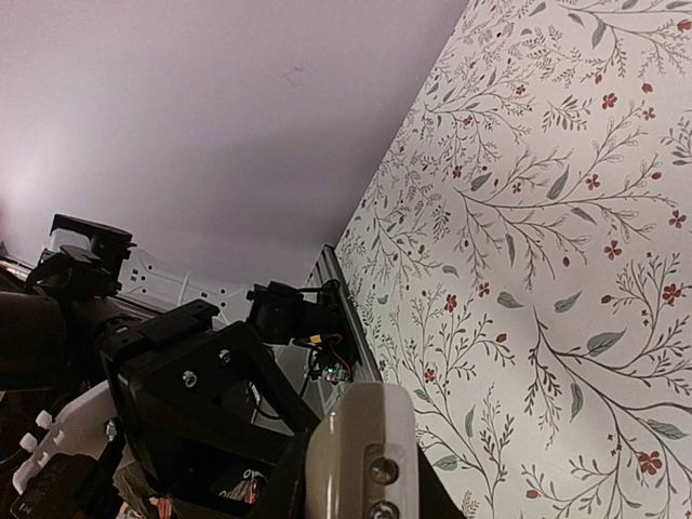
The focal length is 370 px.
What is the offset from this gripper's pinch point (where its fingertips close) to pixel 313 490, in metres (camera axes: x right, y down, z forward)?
(-0.008, -0.008, -0.031)

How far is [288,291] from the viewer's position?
525mm

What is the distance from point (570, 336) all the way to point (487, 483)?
0.440 ft

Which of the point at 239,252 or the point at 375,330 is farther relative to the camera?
the point at 239,252

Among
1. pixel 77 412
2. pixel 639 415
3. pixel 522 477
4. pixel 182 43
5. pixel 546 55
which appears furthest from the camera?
pixel 182 43

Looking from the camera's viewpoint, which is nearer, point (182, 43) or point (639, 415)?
point (639, 415)

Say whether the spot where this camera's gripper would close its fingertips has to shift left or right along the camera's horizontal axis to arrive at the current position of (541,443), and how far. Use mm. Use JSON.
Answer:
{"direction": "right", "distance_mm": 138}

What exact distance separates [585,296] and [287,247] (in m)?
0.598

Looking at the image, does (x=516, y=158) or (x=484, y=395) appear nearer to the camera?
(x=484, y=395)

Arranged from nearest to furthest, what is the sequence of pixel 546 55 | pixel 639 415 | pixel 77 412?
pixel 77 412 < pixel 639 415 < pixel 546 55

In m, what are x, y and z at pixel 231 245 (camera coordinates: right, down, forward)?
(-0.234, -0.025, 0.722)

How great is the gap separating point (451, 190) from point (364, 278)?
20.1 cm

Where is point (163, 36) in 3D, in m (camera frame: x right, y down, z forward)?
(-0.317, -0.382, 0.502)

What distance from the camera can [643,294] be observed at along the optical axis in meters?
0.186

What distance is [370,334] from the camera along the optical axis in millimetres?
490

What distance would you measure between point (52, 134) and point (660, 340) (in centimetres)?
88.5

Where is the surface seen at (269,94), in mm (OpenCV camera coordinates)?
(-137, -287, 597)

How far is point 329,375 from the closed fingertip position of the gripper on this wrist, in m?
0.443

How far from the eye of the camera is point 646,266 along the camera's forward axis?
190mm

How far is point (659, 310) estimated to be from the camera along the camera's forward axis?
0.173 metres

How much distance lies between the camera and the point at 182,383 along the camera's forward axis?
131 mm

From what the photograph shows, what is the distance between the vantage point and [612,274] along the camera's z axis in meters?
0.213

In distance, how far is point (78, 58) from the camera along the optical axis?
47.4cm

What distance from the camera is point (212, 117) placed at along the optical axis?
1.953ft

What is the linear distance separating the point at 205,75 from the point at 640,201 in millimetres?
638

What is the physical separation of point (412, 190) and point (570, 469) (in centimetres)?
40.7

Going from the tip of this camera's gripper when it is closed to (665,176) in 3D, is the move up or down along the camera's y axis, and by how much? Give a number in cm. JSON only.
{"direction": "up", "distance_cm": 10.9}
